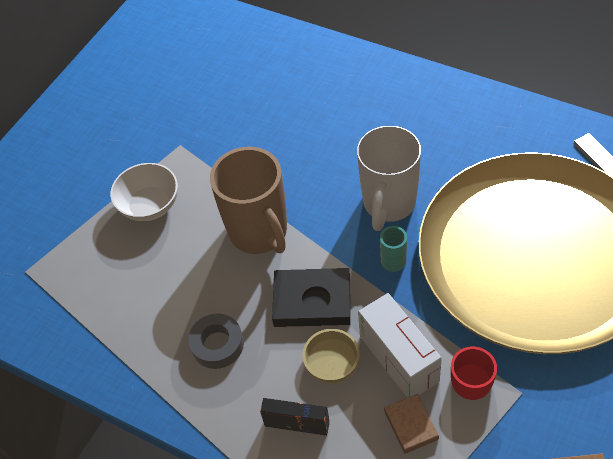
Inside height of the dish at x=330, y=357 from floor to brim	0.014 m
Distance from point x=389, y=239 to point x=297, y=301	0.130 m
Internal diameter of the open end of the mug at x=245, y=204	0.071 m
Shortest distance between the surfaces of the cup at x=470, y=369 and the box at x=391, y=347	0.010 m
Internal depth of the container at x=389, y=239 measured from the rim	0.046 m
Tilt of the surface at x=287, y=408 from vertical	90 degrees
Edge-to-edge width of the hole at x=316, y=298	0.033 m
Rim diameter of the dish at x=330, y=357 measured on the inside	0.056 m
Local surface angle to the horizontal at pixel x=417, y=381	90 degrees
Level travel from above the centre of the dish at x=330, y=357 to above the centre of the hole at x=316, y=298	0.073 m
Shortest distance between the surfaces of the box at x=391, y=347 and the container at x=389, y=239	0.064 m
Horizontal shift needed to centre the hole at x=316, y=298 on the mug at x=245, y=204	0.133 m
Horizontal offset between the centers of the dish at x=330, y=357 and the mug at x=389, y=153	0.231 m
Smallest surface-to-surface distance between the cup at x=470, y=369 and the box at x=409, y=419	0.038 m
